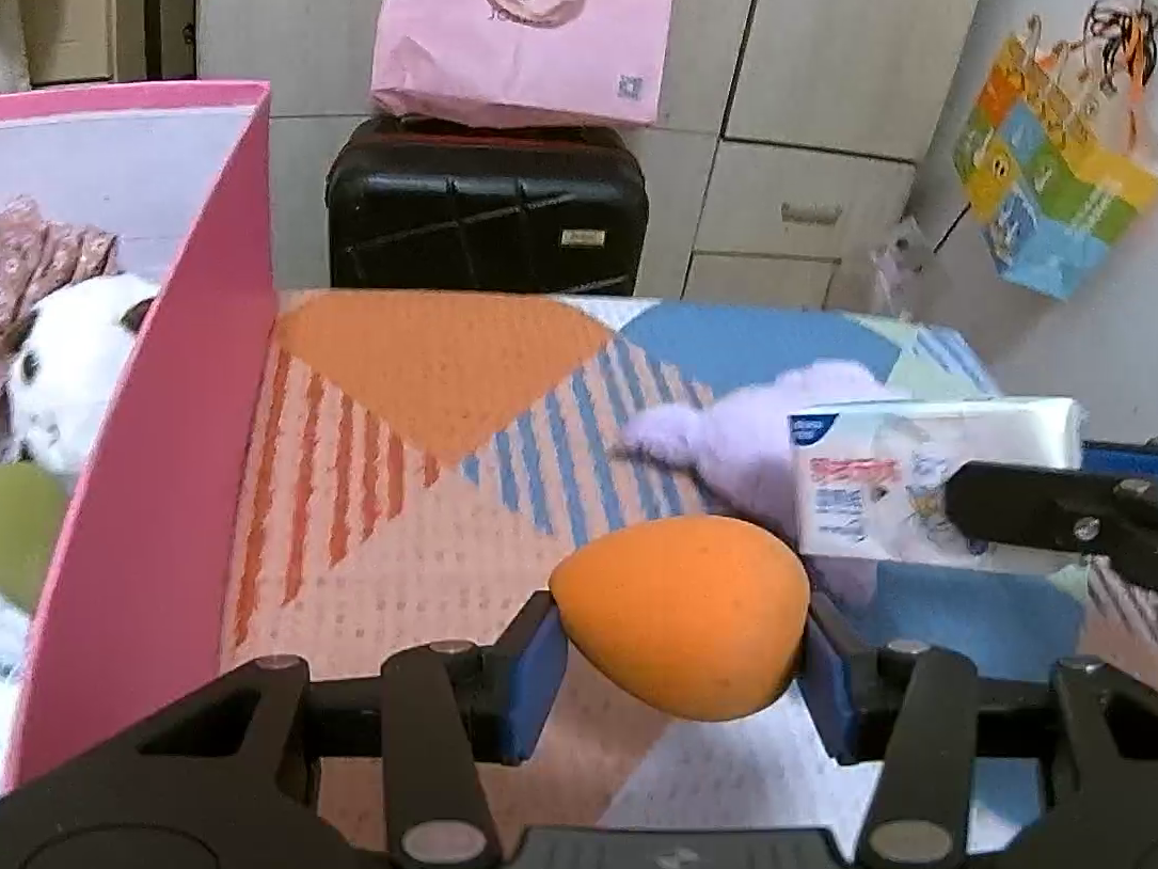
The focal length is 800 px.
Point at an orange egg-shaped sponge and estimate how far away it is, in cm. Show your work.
Pixel: (689, 612)
Opposite edges: (561, 618), (805, 618)
Span in the image = 805 − 561 = 244 px
Physical span ≈ 4.5 cm
Depth = focal length × physical span ÷ span in the image = 800 × 4.5 ÷ 244 = 14.8 cm
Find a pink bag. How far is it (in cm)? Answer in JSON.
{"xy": [523, 9], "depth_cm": 75.9}
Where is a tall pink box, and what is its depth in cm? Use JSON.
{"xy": [156, 163], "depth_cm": 26.6}
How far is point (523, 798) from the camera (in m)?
0.201
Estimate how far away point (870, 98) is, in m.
1.074
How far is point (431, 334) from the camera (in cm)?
34.9
